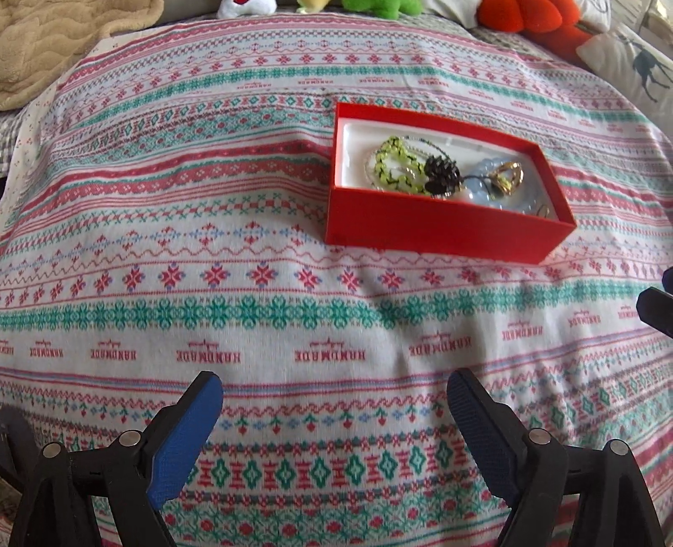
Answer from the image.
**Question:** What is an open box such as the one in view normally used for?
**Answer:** It is normally used for storing and keeping small items together.

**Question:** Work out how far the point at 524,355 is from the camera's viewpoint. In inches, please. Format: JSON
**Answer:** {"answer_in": 7}

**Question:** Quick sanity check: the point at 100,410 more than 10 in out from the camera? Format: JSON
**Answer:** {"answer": false}

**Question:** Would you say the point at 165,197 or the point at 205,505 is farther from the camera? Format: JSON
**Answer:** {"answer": "point at 165,197"}

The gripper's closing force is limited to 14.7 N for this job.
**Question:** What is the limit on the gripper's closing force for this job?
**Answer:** The gripper's closing force is limited to 14.7 N.

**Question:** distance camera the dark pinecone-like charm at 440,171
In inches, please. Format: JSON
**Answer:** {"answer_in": 7}

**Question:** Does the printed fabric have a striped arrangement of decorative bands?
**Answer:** Yes, it does.

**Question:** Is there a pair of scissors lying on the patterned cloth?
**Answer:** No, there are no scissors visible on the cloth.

